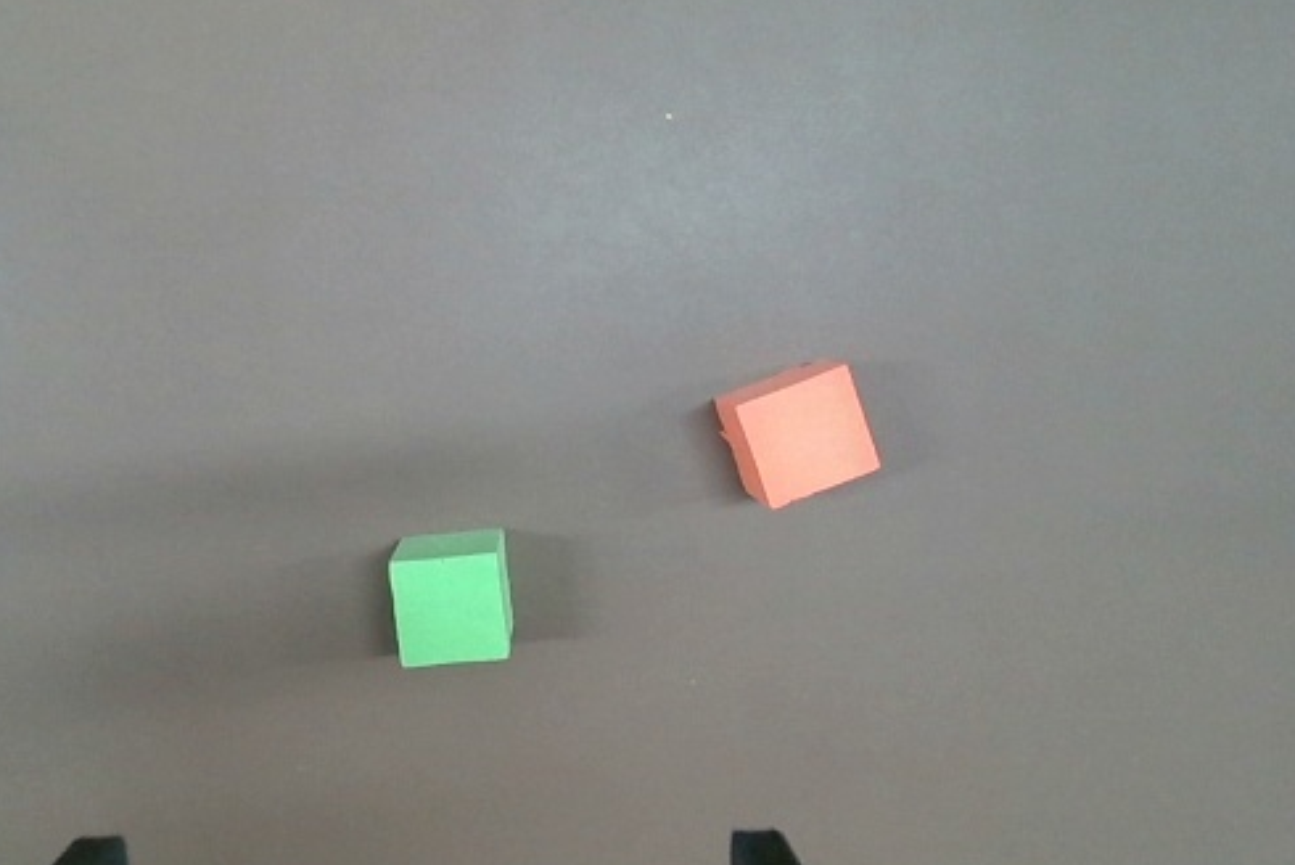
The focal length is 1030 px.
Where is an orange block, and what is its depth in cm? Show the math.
Location: (799, 435)
Endpoints: (776, 376), (820, 493)
Apparent size = sqrt((820 - 776)**2 + (493 - 376)**2) = 125 px
Actual size ~ 6.5 cm
Distance = focal length * actual size / apparent size = 1030 * 6.5 / 125 = 53.6 cm
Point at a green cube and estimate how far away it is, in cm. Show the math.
Location: (447, 599)
Endpoints: (443, 535), (456, 664)
Apparent size = sqrt((456 - 443)**2 + (664 - 535)**2) = 130 px
Actual size ~ 7.2 cm
Distance = focal length * actual size / apparent size = 1030 * 7.2 / 130 = 57.0 cm
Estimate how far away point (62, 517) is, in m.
0.61
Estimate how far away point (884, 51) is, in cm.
55.6
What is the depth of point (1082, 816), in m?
0.62
